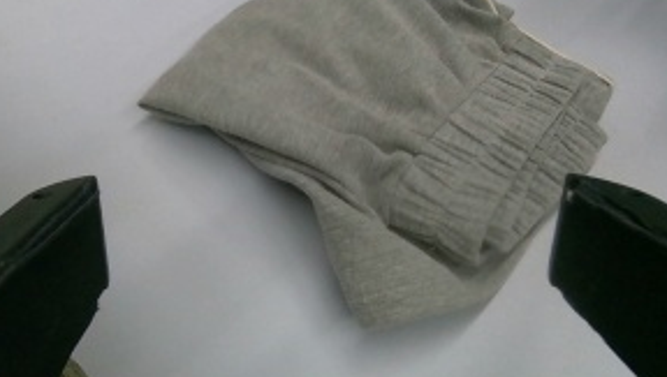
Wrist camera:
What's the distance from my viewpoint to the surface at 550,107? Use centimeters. 28.2 cm.
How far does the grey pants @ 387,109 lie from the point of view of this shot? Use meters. 0.267 m.
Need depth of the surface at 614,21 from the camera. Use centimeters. 39.3 cm.
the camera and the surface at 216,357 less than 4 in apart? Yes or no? No.
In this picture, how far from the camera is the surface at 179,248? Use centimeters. 22.3 cm.
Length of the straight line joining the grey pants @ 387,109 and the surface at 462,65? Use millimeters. 56 mm.
